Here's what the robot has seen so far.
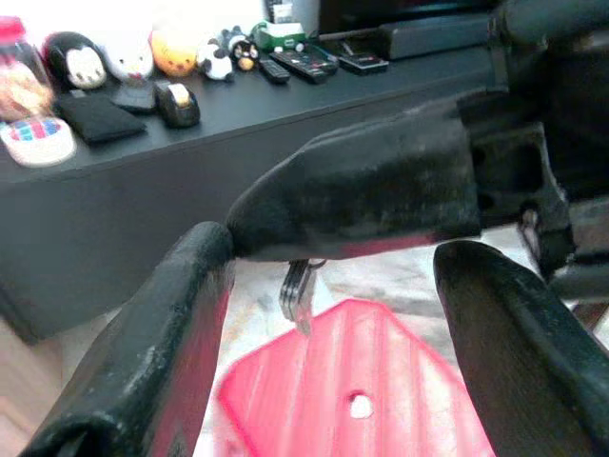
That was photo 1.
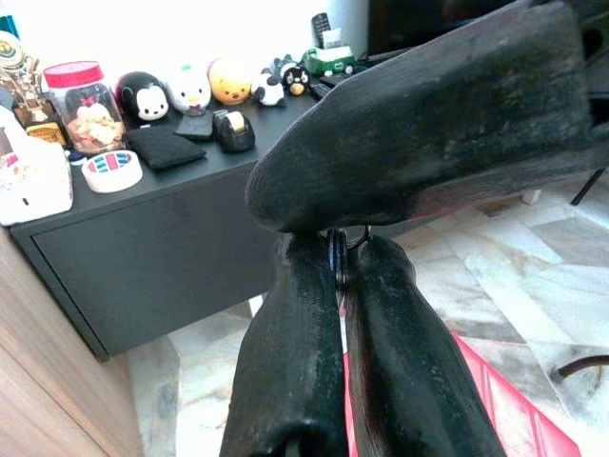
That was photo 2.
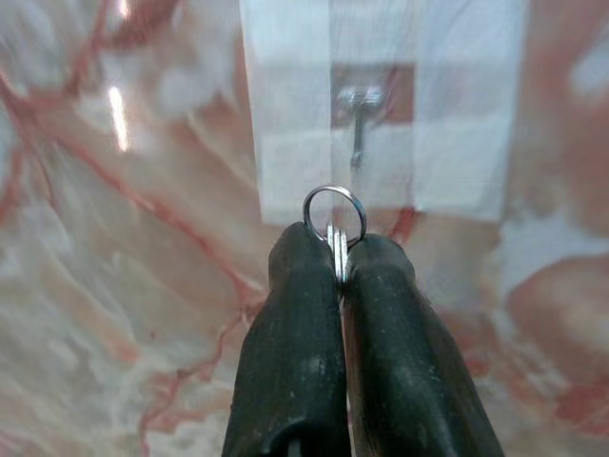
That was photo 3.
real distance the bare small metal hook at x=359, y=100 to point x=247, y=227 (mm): 81
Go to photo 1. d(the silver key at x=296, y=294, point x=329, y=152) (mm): 49
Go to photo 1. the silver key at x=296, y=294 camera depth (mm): 117
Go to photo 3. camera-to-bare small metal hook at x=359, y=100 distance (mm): 149
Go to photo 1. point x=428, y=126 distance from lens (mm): 76
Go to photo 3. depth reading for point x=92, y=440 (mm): 339
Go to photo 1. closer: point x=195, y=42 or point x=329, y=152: point x=329, y=152
